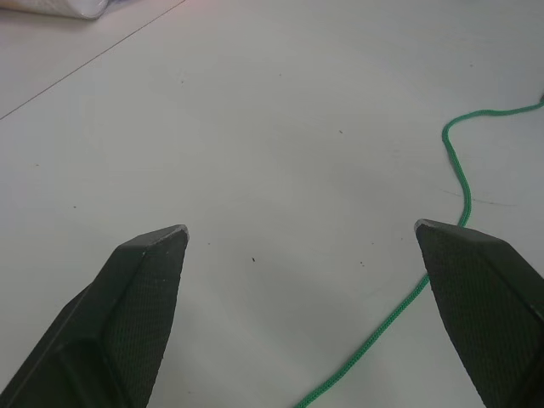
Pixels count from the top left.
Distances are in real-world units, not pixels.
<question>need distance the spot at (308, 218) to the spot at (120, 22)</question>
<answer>0.264 meters.</answer>
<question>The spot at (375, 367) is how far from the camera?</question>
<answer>0.137 meters.</answer>
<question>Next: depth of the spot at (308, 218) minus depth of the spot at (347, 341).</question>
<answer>0.035 meters.</answer>
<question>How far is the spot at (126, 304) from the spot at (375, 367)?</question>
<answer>0.113 meters.</answer>
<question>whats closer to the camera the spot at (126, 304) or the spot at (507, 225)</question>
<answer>The spot at (126, 304).</answer>
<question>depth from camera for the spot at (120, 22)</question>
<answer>0.301 meters.</answer>
